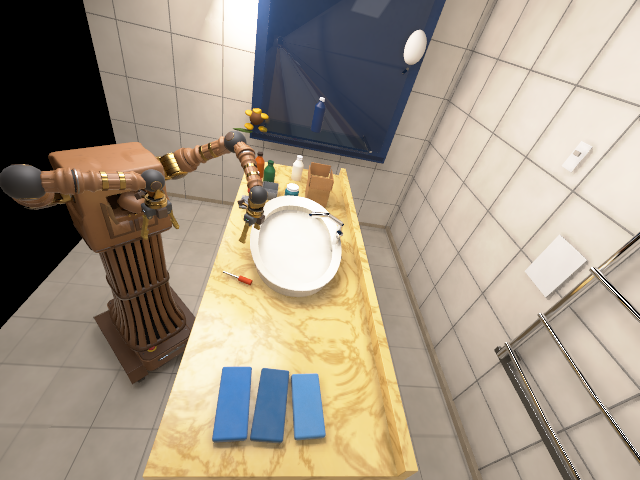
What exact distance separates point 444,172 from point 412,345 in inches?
57.63

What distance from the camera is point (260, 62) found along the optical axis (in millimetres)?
2229

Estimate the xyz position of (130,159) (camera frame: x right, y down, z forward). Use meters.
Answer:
(-0.751, -0.319, 1.150)

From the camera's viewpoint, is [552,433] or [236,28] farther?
[236,28]

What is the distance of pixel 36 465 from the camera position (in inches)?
53.25

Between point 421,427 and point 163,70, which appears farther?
point 163,70

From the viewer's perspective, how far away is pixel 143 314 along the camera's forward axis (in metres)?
1.597

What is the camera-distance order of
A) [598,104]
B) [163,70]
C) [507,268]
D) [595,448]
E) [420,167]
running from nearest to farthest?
[595,448] < [598,104] < [507,268] < [163,70] < [420,167]

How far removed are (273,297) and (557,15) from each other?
2.149 meters

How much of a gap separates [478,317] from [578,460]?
2.567 feet

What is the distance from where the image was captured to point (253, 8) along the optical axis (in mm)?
2120

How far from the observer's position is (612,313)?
116.0cm

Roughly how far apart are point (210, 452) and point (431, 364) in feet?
6.056

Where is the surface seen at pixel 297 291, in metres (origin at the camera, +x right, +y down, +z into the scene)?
(-0.102, 0.233, 1.312)

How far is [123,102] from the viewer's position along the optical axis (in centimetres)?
248.7

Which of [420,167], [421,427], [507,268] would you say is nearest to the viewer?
[507,268]

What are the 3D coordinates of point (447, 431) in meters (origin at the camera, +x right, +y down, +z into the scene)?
(0.821, 1.233, 1.868)

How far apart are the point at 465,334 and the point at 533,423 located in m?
0.644

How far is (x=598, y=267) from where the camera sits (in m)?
1.146

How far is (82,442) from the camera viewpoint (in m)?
1.448

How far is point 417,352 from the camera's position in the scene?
227.3cm

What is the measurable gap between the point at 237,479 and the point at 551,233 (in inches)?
66.61

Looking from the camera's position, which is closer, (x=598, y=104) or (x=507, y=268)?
(x=598, y=104)
